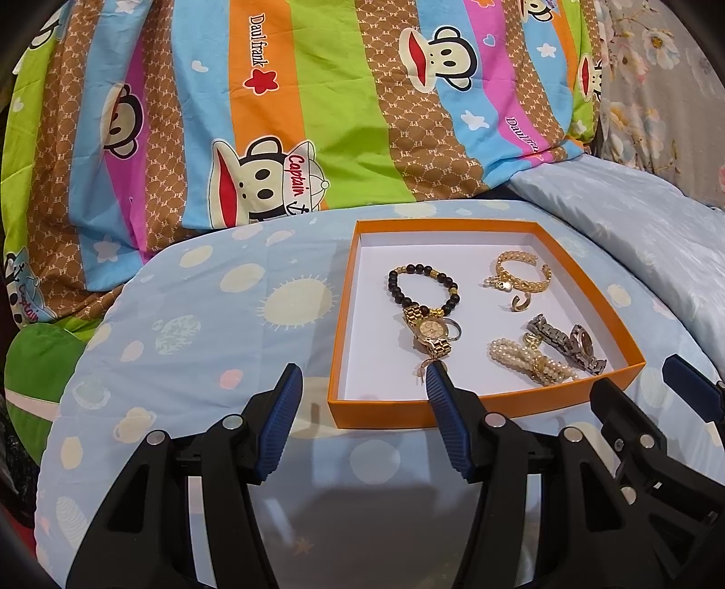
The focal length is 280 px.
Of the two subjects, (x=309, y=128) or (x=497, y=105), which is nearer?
(x=309, y=128)

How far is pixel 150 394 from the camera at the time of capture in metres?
0.160

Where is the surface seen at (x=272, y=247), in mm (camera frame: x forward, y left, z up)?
(319, 107, 56)

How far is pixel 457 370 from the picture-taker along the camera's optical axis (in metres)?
0.167

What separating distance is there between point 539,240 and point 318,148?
1.237ft

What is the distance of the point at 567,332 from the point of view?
0.177 metres

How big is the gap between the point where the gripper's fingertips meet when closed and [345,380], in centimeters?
4.4

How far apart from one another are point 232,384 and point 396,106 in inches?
20.77

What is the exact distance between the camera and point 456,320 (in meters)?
0.201

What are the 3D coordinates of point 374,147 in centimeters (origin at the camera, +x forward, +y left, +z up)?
(45.4, -2.1, 26.5)

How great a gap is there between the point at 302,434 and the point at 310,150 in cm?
44.3

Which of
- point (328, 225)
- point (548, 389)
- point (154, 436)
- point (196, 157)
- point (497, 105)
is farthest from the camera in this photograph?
point (497, 105)

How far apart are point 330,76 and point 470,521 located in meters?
0.631

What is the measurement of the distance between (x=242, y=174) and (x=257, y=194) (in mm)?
46

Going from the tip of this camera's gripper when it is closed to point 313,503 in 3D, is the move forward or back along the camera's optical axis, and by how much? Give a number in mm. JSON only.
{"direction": "back", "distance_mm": 22}

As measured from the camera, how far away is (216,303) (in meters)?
0.242

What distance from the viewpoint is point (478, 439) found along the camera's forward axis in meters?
0.069

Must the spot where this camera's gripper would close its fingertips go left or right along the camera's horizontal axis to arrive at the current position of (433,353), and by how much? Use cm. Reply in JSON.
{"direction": "right", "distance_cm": 4.6}

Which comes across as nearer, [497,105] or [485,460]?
[485,460]

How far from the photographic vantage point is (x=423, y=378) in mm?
164

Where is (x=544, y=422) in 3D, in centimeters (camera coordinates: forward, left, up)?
(12.6, -10.8, -7.6)

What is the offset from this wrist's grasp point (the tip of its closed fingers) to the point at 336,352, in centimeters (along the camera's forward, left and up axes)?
(2.5, 1.4, 0.2)

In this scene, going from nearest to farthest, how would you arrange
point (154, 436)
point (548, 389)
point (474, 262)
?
point (154, 436), point (548, 389), point (474, 262)

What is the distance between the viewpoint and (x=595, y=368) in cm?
14.1

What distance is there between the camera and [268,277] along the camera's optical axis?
26.8 centimetres

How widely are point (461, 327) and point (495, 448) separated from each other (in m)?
0.138
